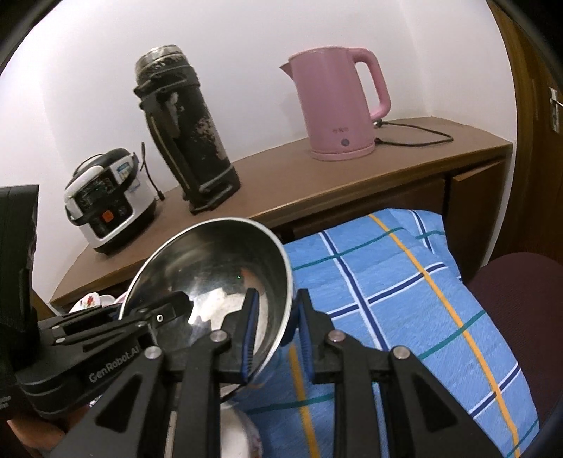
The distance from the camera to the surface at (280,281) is 135 mm.
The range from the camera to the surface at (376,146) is 402 mm.
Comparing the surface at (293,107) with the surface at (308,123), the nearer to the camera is the surface at (308,123).
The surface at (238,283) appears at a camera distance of 169 mm.
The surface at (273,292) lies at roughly 145 mm from the camera.
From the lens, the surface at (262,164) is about 518 mm away.
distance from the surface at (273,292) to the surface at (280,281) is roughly 15 mm
